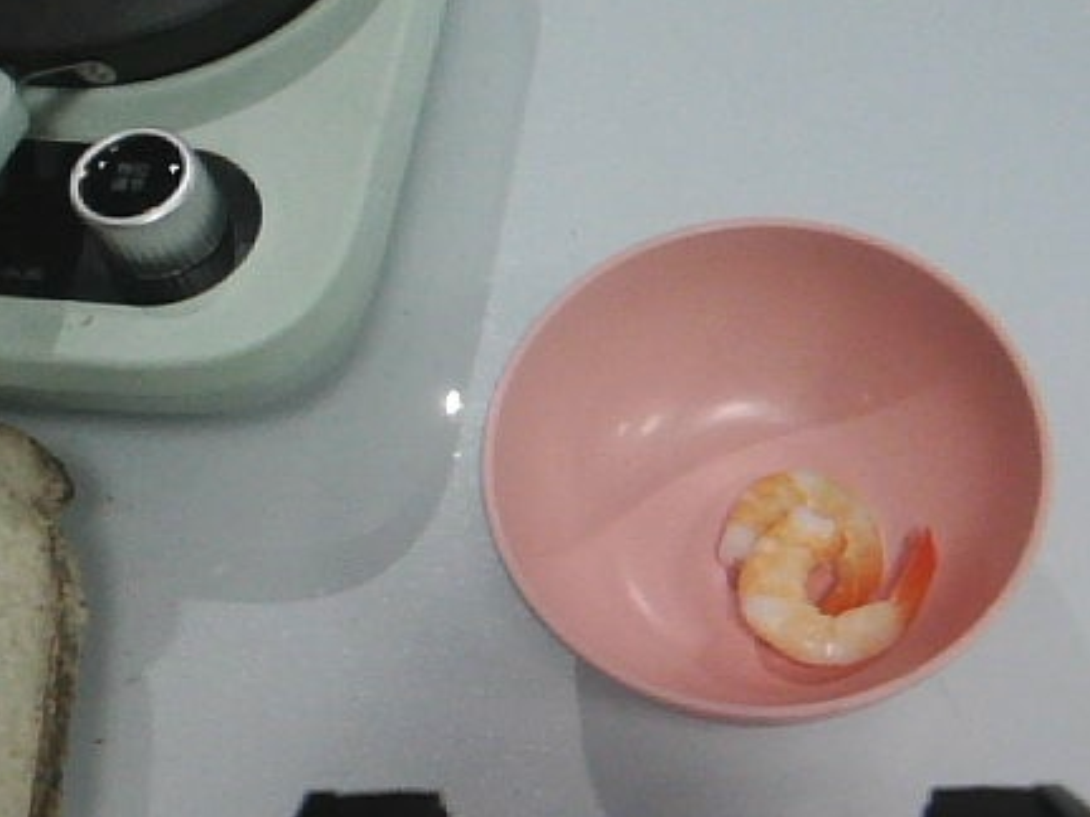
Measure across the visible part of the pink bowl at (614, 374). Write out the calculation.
Actual size ≈ 13.4 cm
Opposite edges: (485, 472), (1045, 472)
Size in pixels = 1045 − 485 = 560 px
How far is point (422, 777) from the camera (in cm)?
33.0
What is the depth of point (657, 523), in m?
0.347
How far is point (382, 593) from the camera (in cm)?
35.3
